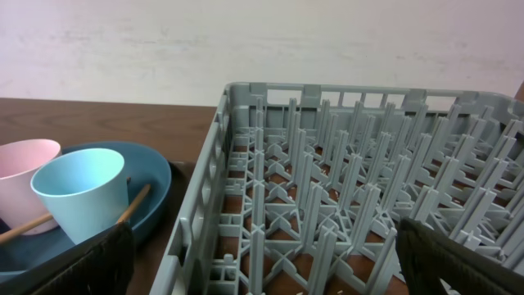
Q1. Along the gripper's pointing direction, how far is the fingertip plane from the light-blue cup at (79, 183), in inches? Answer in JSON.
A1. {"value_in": 6.6}

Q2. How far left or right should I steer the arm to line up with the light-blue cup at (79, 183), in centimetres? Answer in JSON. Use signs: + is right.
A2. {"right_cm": -19.4}

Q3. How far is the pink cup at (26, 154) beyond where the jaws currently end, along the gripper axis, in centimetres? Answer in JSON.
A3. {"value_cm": 18.9}

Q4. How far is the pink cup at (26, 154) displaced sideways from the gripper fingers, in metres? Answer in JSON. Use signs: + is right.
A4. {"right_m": -0.261}

